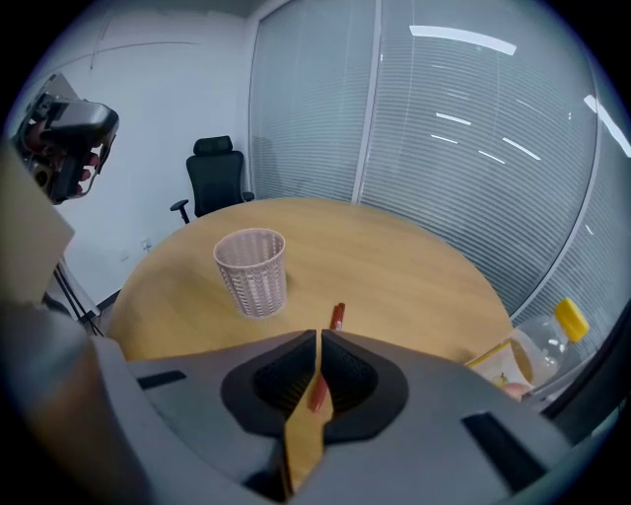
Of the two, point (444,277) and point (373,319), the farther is point (444,277).
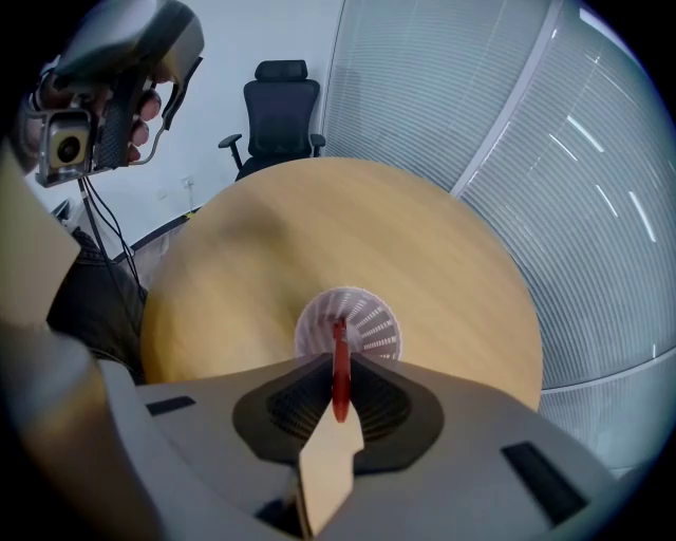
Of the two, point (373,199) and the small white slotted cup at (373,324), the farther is point (373,199).
